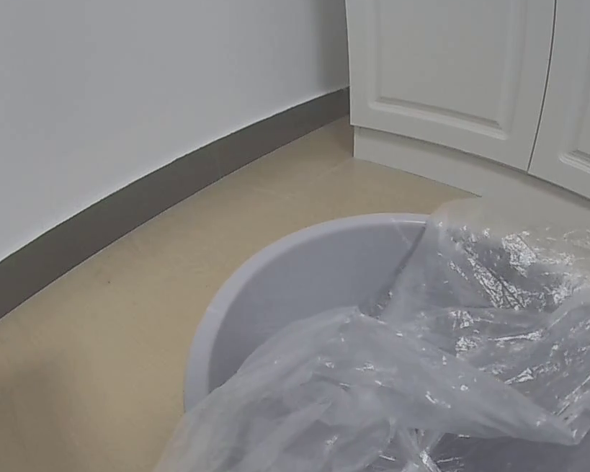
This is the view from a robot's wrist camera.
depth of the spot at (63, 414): 37.0 centimeters
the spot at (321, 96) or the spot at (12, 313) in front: the spot at (12, 313)
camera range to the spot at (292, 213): 76.3 centimeters
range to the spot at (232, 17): 81.9 centimeters
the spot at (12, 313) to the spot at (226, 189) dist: 53.0 centimeters
